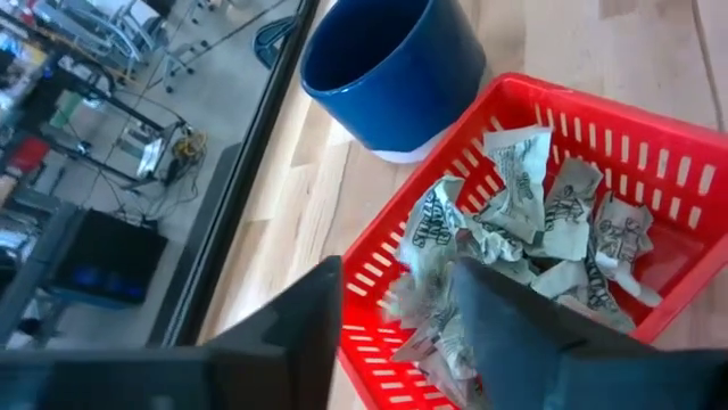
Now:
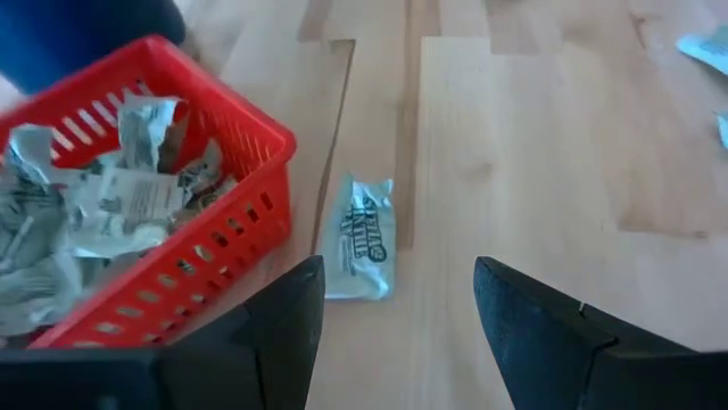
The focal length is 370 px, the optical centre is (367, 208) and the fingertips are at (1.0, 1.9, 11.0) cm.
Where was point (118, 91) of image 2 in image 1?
[480, 135]
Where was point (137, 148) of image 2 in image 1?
[517, 185]
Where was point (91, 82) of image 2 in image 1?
[462, 133]
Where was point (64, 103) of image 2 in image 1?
[445, 156]
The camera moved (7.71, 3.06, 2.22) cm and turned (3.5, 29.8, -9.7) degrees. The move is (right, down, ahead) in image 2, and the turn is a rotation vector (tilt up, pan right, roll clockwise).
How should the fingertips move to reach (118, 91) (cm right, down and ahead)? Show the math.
Match in image 1: (480, 135)
Lens distortion: small
Without the rotation = (480, 135) rotated by (-3.5, -29.8, 9.7) degrees = (292, 163)
Disparity in x = 292 - 118 = 174 px
Pixels from centre = 292 - 367 = -75 px
Depth = (focal length * move right - pixels from centre * move ahead) / disparity = (370 * 7.71 - (-75) * 2.22) / 174 = (2852.7 - (-166.5)) / 174 = 3019.2 / 174 = 17.4 cm
Right of the camera: about -11.9 cm
Down from the camera: about -5.6 cm
From the fingertips = (right, down, depth) - fingertips = (-11.9, -5.6, 17.4) - (1.0, 1.9, 11.0) = (-12.9, -7.5, 6.4) cm
Would closing now pinch that exact spot? no
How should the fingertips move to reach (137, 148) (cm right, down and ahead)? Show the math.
Match in image 1: (517, 185)
Lens distortion: small
Without the rotation = (517, 185) rotated by (-3.5, -29.8, 9.7) degrees = (317, 217)
Disparity in x = 317 - 137 = 180 px
Pixels from centre = 317 - 367 = -50 px
Depth = (focal length * move right - pixels from centre * move ahead) / disparity = (370 * 7.71 - (-50) * 2.22) / 180 = (2852.7 - (-111)) / 180 = 2963.7 / 180 = 16.5 cm
Right of the camera = (x - centre x) * depth / focal length = (137 - 367) * 16.5 / 370 = -10.3 cm
Down from the camera = (y - centre y) * depth / focal length = (148 - 208) * 16.5 / 370 = -2.7 cm
From the fingertips = (right, down, depth) - fingertips = (-10.3, -2.7, 16.5) - (1.0, 1.9, 11.0) = (-11.3, -4.6, 5.5) cm
Would closing now pinch that exact spot? no
